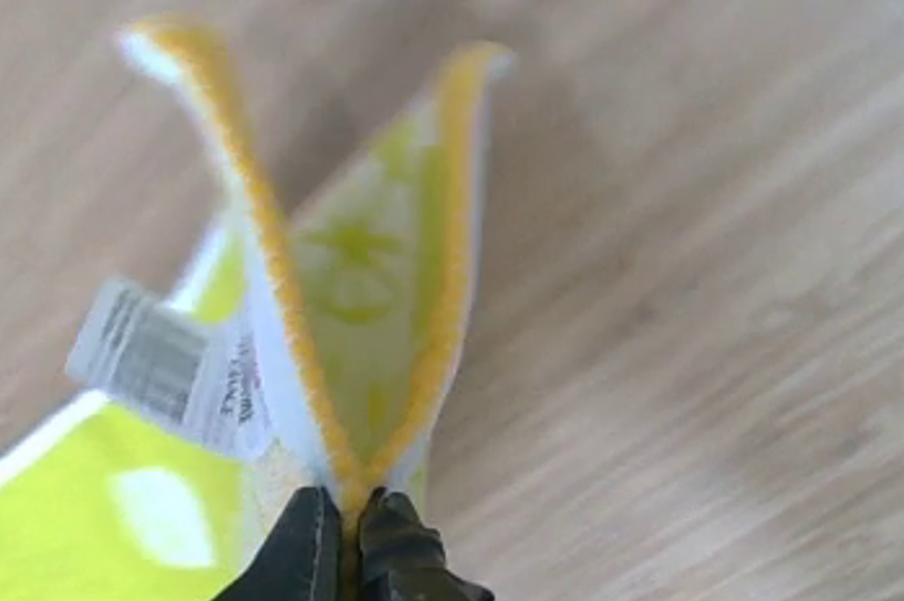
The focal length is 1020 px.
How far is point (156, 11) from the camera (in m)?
0.270
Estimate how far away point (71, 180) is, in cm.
29.5
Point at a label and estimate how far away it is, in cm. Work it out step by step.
Pixel: (187, 374)
Edge pixels: (158, 425), (200, 324)
Size in the image = sqrt((200 - 158)^2 + (425 - 324)^2) = 109 px
True size: about 3.0 cm
Distance from the camera = focal length * true size / size in the image = 1020 * 3.0 / 109 = 28.1 cm
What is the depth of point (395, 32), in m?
0.248
